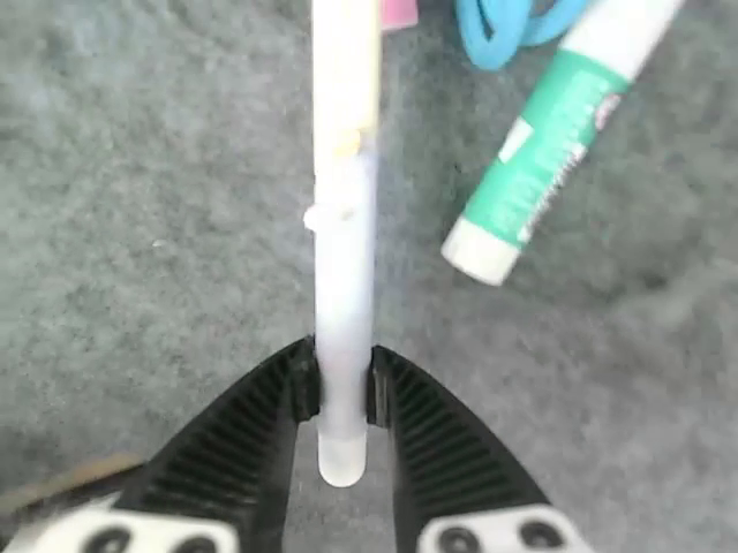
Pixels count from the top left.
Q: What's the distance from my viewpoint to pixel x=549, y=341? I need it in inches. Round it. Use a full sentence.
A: The camera sees pixel x=549, y=341 at a depth of 7 in.
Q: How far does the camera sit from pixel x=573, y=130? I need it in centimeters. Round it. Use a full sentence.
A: The distance between the lens and pixel x=573, y=130 is 13 cm.
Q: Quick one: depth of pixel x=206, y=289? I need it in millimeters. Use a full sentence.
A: The distance between the lens and pixel x=206, y=289 is 162 mm.
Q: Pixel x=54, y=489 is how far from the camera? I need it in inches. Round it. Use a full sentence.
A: In camera coordinates, pixel x=54, y=489 has a depth of 7 in.
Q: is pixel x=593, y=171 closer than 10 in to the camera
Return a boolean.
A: True
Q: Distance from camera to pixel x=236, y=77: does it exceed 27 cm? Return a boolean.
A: False
